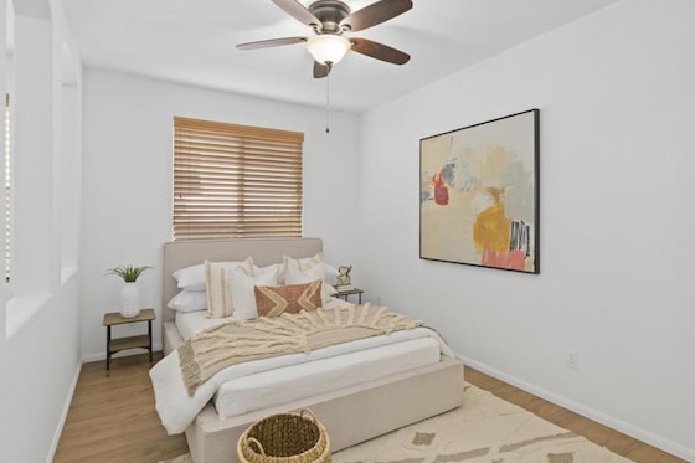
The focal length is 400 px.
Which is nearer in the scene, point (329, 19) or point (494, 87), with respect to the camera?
point (329, 19)

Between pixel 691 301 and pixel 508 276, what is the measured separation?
1165mm

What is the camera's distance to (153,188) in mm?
3825

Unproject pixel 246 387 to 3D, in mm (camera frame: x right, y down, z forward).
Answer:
(-517, 798, 2056)

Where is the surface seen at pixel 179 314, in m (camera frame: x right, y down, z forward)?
(-1.47, 0.73, 3.51)

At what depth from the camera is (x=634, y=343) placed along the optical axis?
2.43 meters

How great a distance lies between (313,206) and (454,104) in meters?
1.95

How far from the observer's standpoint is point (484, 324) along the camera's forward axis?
342cm

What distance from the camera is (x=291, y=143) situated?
457cm

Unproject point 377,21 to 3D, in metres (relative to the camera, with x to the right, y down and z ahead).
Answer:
(0.17, -1.17, 2.23)

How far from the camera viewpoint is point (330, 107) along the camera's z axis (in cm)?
471

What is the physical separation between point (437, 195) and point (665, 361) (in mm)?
2074

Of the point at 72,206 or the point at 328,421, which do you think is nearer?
the point at 328,421

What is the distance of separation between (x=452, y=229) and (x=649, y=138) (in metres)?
1.61

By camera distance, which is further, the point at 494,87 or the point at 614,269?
the point at 494,87

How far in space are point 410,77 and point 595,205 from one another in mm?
1975

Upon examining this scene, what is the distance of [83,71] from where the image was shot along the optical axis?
3475 millimetres

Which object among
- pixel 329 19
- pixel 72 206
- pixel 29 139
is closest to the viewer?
pixel 29 139

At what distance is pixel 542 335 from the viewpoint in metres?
2.95

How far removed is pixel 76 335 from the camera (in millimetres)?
3279

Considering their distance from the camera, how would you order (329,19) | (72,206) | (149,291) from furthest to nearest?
1. (149,291)
2. (72,206)
3. (329,19)

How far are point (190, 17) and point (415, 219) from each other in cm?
263

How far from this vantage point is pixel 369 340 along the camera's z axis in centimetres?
261
